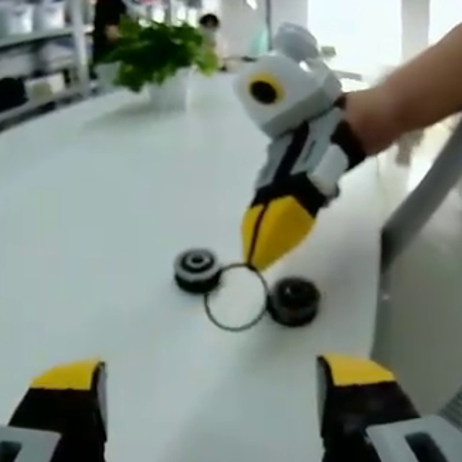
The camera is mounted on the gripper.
is the small metal wheel at pixel (197, 269) thinner than 9 centimeters across
Return a boolean.
true
Give me the range from the camera to the small metal wheel at pixel (197, 269).
About 25.9 centimeters.
At what distance from the camera does the potted plant appear?
Looks like 75.3 centimeters.
